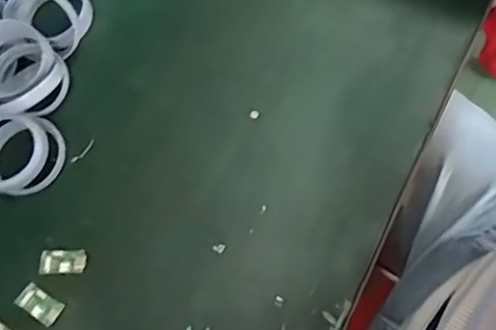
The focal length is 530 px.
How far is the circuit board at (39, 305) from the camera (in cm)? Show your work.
Endpoints: (20, 292), (58, 318)
Actual size ≈ 3.1 cm
Size in the image = √((58 − 20)² + (318 − 292)²) = 46 px
Depth = focal length × actual size / size in the image = 530 × 3.1 / 46 = 35.7 cm
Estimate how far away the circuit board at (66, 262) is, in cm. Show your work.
Endpoints: (39, 262), (87, 262)
Actual size ≈ 3.4 cm
Size in the image = 87 − 39 = 48 px
Depth = focal length × actual size / size in the image = 530 × 3.4 / 48 = 37.5 cm
